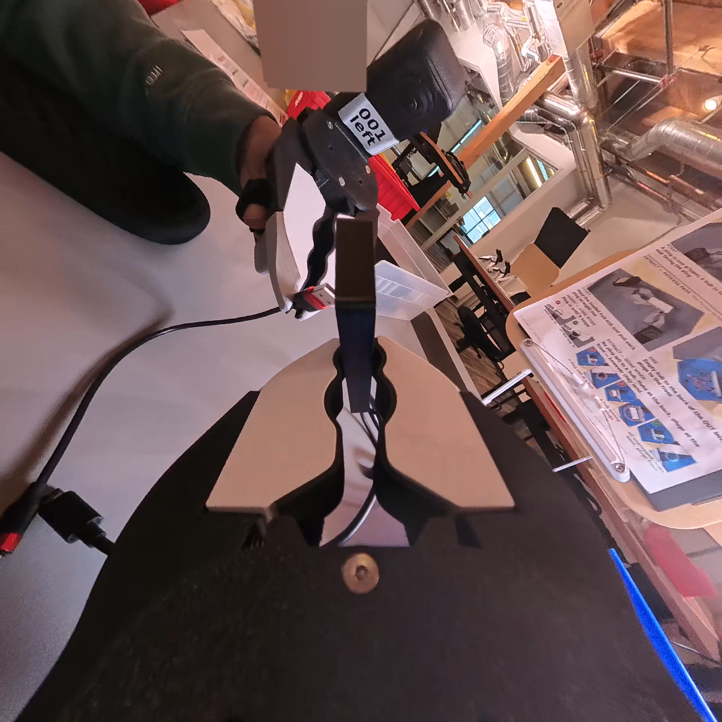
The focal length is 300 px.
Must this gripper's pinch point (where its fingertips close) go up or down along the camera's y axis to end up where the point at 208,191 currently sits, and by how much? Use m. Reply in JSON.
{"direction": "up", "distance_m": 0.199}

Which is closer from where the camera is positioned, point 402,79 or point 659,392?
point 402,79

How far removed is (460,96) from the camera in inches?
7.09

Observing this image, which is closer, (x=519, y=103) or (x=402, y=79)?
(x=402, y=79)

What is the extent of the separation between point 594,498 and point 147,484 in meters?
1.776

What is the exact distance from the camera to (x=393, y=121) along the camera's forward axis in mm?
202

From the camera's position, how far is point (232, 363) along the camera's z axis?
24.7 cm

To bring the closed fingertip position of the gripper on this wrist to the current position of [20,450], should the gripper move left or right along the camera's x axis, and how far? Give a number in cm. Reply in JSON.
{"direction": "left", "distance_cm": 15.1}

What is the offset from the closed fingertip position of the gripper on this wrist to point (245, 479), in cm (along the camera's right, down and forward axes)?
(-2.6, 3.5, -7.5)

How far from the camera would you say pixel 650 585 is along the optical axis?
3.827ft

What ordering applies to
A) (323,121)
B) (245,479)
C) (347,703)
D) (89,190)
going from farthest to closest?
(89,190) → (323,121) → (245,479) → (347,703)

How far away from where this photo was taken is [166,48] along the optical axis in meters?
0.244

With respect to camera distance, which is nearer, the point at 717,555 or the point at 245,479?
the point at 245,479

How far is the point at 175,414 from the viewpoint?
0.630 ft

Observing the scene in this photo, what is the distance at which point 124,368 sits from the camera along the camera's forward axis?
18.6 centimetres

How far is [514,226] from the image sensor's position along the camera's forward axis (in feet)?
16.158

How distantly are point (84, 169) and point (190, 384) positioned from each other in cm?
18.5

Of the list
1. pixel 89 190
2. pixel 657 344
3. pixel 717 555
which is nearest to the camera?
pixel 89 190

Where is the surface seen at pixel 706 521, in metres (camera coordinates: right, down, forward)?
(0.373, 0.173, 0.327)

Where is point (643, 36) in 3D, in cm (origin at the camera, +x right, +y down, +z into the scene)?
(273.2, -313.1, 292.4)

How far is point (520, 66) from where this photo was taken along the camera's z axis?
4.358 m

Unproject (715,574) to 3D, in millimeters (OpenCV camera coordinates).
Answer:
(2097, 1266, 1794)

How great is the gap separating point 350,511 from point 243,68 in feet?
3.504

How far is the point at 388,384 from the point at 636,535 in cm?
175.5

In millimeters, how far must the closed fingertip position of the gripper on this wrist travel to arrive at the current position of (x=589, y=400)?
409

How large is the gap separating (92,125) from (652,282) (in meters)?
0.670

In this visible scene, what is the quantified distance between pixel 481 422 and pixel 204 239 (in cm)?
33.3
